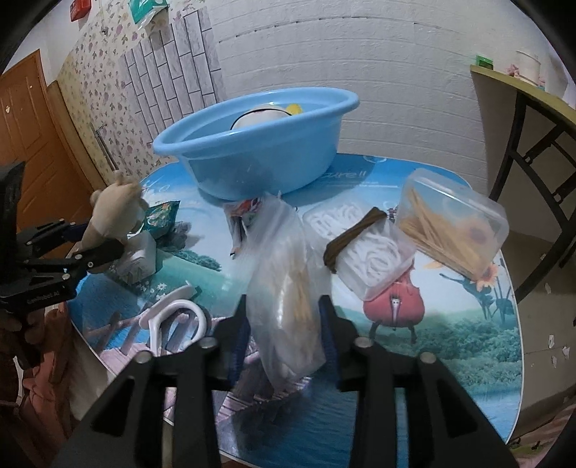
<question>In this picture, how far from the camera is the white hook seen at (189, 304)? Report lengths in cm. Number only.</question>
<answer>14.7</answer>
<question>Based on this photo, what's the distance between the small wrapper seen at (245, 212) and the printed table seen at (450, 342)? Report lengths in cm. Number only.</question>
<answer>18.6</answer>
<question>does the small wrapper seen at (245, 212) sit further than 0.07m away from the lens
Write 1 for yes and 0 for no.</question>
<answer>1</answer>
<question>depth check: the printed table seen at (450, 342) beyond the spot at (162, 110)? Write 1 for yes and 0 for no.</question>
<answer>0</answer>
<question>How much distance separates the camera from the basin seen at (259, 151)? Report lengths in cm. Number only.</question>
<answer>17.7</answer>
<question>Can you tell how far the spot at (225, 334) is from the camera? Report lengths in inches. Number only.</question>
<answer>3.3</answer>
